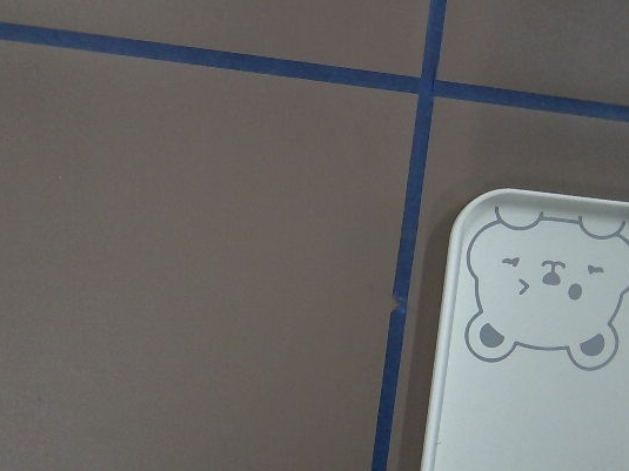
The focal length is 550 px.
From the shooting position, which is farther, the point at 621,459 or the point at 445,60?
the point at 621,459

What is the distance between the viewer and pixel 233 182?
1.091ft

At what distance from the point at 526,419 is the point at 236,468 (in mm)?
188

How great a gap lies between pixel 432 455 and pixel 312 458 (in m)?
0.076

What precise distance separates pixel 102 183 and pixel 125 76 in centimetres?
6.5

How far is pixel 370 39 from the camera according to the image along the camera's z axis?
0.332 metres

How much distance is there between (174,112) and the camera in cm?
32.8

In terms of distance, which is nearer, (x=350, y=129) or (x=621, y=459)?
(x=350, y=129)

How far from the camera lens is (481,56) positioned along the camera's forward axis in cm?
33.7

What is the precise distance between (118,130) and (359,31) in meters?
0.156

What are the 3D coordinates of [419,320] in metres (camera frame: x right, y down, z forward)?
(0.066, 0.054, 0.345)

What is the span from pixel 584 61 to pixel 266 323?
0.257 meters

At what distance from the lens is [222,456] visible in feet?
1.124

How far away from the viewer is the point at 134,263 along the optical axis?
0.332 metres

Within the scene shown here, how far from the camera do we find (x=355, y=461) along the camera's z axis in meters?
0.348

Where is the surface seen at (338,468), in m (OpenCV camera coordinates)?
(0.015, 0.149, 0.348)

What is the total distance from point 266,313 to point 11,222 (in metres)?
0.161

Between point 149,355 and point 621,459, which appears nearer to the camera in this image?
point 149,355

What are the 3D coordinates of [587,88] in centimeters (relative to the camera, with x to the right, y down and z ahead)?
(17.1, -9.2, 34.2)

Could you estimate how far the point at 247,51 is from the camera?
328mm

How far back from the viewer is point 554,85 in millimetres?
341
